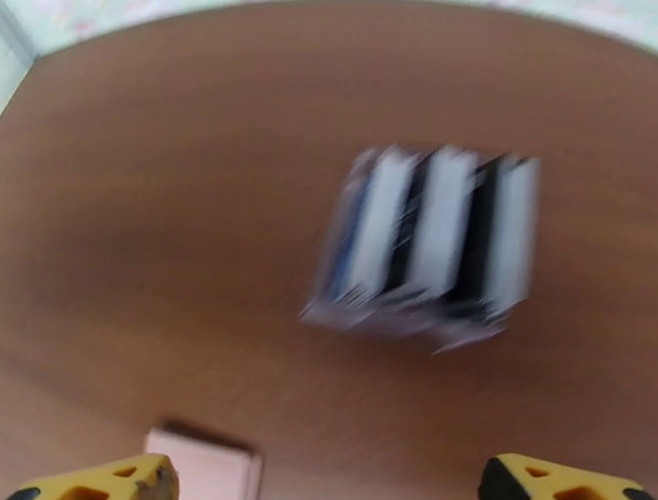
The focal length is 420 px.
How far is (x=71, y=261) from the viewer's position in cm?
32.6

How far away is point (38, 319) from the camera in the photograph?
0.31m

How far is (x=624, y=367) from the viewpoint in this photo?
0.22m

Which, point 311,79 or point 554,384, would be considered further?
point 311,79

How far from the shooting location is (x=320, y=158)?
32.4 centimetres

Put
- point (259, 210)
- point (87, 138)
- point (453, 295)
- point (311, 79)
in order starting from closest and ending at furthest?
point (453, 295) < point (259, 210) < point (311, 79) < point (87, 138)

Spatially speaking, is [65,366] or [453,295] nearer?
[453,295]

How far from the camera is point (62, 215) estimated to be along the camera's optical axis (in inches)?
13.77

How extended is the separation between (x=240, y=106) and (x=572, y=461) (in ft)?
1.28

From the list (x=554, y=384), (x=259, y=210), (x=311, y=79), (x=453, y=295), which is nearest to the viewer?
(x=453, y=295)

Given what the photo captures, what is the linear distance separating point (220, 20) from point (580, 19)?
45.7 centimetres

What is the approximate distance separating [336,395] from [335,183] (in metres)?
0.15

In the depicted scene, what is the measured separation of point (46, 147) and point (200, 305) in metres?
0.32

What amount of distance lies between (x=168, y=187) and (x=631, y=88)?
46.6 centimetres

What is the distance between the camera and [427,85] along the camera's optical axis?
340 mm

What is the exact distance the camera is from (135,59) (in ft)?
1.42

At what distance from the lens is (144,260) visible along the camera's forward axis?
0.31m

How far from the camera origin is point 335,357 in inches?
10.31

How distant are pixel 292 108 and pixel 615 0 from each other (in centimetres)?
44.0

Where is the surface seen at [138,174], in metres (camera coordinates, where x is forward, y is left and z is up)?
(0.350, 0.176, 0.070)

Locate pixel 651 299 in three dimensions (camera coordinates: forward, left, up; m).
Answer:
(0.237, -0.240, -0.035)

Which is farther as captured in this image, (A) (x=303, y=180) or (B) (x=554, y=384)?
(A) (x=303, y=180)

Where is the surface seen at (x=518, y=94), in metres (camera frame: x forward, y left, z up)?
(0.326, -0.168, 0.140)
